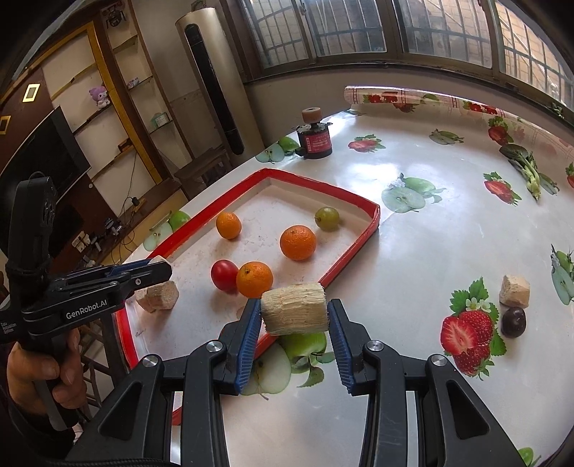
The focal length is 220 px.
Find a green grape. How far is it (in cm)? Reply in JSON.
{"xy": [327, 216], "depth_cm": 23.5}
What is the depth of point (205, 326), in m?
0.20
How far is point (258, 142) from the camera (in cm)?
194.3
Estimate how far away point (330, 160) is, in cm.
36.8
